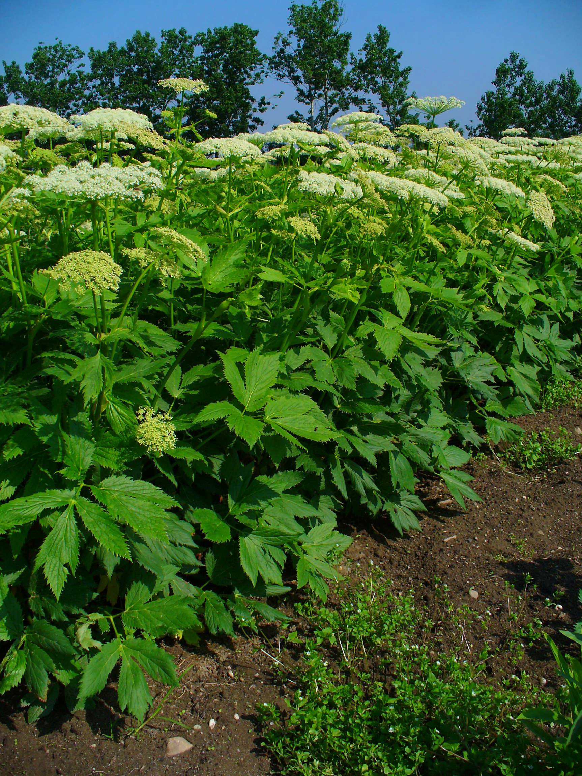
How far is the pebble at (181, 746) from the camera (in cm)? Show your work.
Opposite edges: (166, 747), (193, 747)
Physical size ≈ 11.2 cm
Size in pixels = 193 - 166 = 27 px
Focal length ≈ 520 px
Distance from the camera = focal length · physical size / size in pixels = 520 · 11.2 / 27 = 215.7 cm
